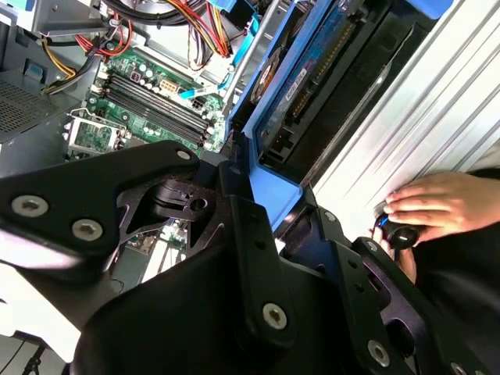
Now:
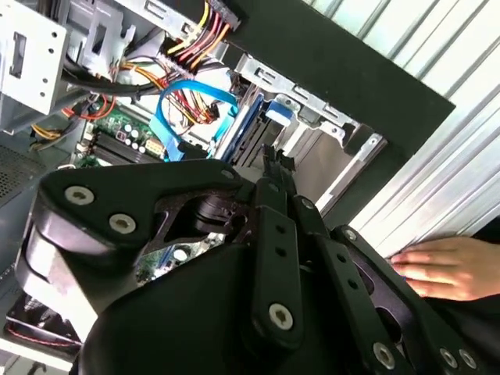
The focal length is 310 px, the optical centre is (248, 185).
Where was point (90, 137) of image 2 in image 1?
[105, 76]
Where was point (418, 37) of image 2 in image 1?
out of view
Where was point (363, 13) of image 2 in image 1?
out of view
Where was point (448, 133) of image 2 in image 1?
[442, 65]
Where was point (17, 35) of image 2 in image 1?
out of view
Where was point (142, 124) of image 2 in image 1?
[155, 66]
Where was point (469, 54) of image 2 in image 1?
out of view
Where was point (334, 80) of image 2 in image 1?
out of view
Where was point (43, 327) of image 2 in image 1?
hidden
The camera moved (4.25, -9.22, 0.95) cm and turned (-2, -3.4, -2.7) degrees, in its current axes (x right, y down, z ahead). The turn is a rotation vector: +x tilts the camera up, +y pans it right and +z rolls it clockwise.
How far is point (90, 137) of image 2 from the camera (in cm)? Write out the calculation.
Same point in image 1: (105, 76)
Lens distortion: small
With the camera's turn undone = (105, 76) rotated by (2, 3.4, 2.7) degrees = (130, 60)
Parallax in y = 60 − 137 = -77 px
Pixels from centre = 60 − 185 = -125 px
Depth = (focal length × move down − pixels from centre × move ahead) / parallax = (310 × (-9.22) − (-125) × 0.95) / (-77) = (-2858.2 − (-118.75)) / (-77) = -2739.45 / (-77) = 35.6 cm
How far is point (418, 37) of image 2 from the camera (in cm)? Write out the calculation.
Same point in image 1: out of view, so can't triangulate
Depth ≈ 31.1 cm
